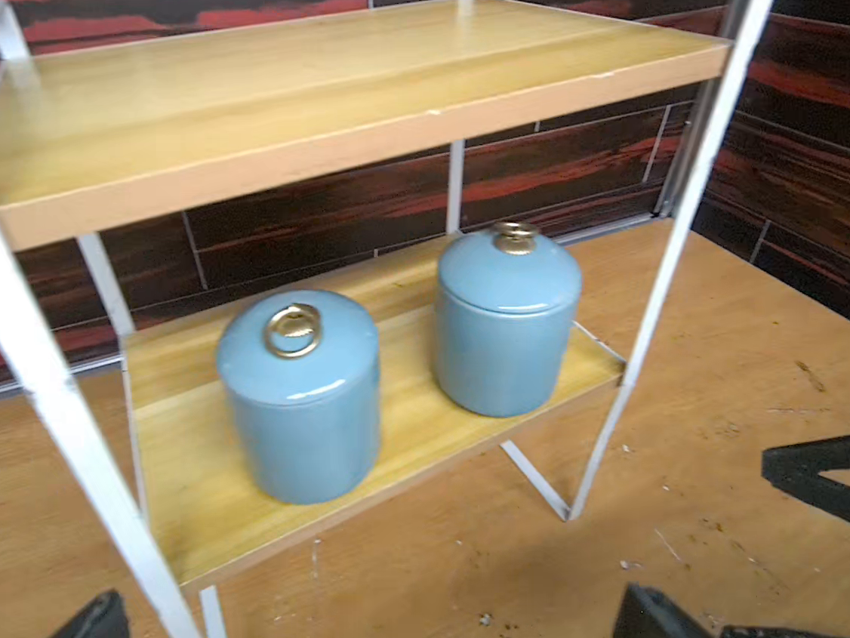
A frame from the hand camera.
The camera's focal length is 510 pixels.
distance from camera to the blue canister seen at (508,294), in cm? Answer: 24.6 cm
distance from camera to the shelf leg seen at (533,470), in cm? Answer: 45.4 cm
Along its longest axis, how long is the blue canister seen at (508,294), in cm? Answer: 10.0 cm
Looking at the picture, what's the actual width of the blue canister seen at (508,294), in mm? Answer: 68 mm
